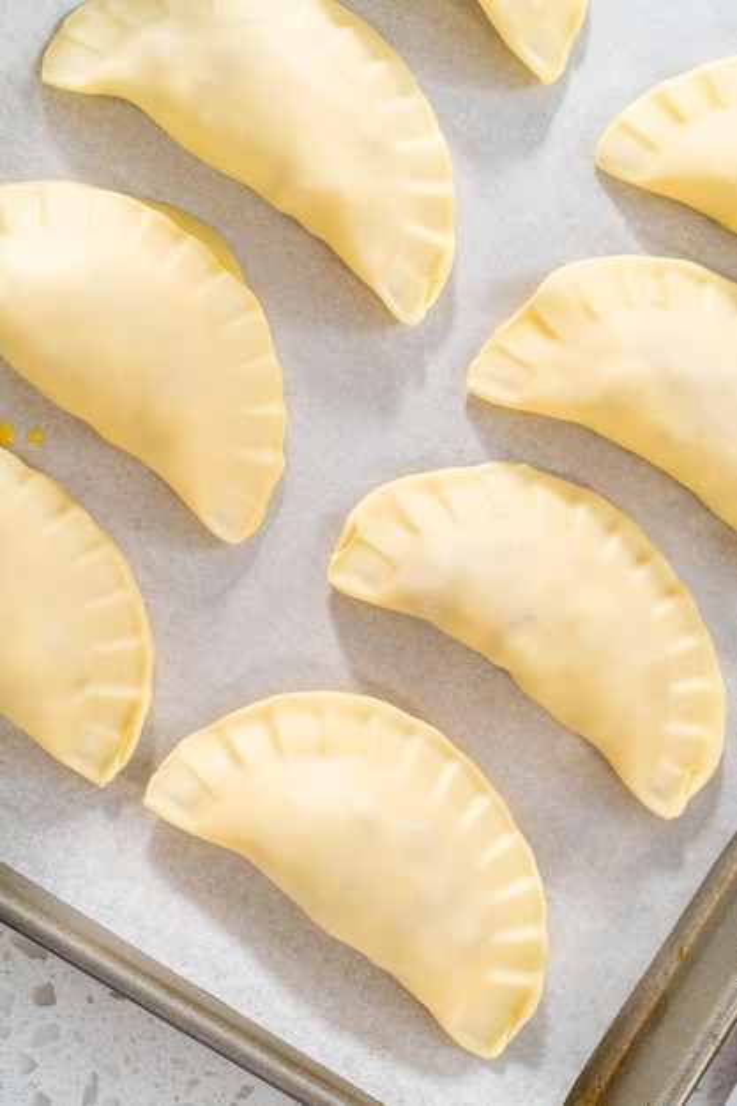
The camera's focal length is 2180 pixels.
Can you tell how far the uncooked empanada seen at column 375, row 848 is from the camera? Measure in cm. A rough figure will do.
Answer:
58 centimeters
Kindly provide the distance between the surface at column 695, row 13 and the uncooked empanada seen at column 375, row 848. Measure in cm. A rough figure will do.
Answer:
25 centimeters
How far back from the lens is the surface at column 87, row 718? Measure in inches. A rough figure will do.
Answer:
23 inches
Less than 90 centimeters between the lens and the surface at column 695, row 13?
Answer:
yep
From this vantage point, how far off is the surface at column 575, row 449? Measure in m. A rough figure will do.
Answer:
0.60 meters
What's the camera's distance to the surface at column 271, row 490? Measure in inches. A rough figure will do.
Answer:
23 inches
